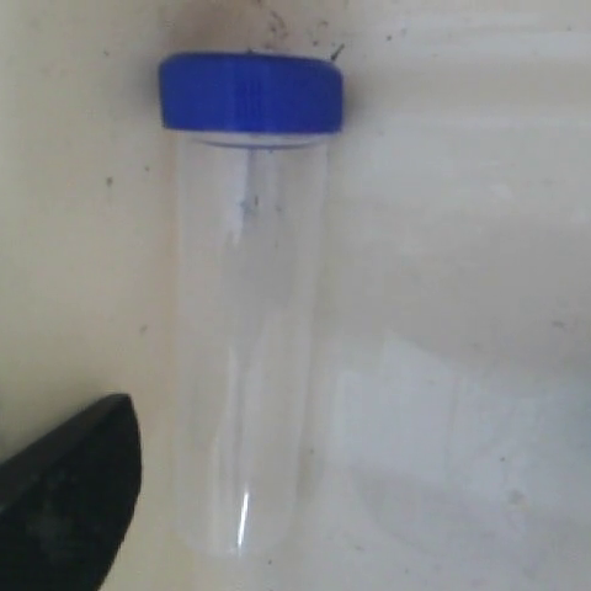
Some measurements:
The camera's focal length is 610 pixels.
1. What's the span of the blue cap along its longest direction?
Approximately 3.1 cm
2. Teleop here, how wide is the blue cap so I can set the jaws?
Approximately 1.2 cm
